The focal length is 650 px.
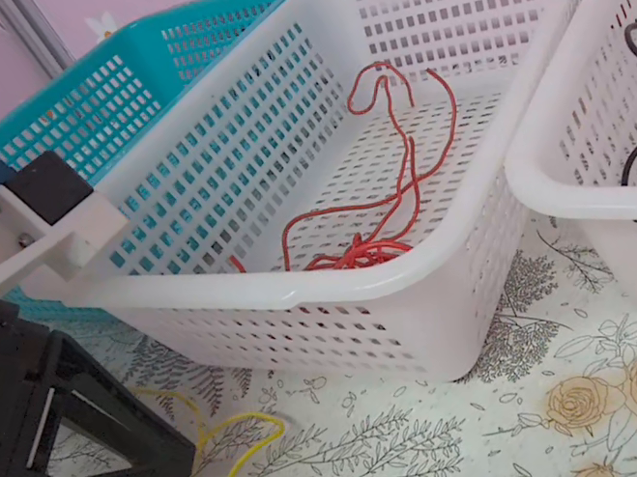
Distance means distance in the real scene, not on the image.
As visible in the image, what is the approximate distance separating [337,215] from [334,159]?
76 mm

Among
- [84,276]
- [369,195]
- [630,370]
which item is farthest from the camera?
[369,195]

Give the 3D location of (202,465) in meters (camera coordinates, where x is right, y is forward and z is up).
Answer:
(-0.057, 0.365, -0.114)

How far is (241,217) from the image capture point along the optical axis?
0.476m

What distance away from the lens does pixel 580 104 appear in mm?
272

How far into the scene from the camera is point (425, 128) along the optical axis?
1.661ft

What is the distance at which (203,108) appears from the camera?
475mm

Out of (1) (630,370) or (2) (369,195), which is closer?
(1) (630,370)

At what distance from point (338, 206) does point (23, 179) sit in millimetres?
221

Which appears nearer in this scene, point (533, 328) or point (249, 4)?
point (533, 328)

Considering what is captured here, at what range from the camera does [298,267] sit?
447mm

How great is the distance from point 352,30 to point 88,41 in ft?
1.484

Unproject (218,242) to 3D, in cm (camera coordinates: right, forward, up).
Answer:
(-6.1, 45.9, -0.3)

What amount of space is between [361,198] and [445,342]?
21.0 cm

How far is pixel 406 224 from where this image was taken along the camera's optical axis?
1.389 feet

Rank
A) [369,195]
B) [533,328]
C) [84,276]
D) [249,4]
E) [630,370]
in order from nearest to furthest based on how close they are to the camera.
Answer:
[630,370], [533,328], [84,276], [369,195], [249,4]

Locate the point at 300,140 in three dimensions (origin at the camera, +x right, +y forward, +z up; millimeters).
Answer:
(-9, 527, 72)

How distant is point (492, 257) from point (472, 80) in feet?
0.851

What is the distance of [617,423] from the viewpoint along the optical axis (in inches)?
10.06

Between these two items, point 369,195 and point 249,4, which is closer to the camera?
point 369,195

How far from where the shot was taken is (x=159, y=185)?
0.441 m

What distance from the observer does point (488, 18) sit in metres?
0.488

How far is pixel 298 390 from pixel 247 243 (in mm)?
133
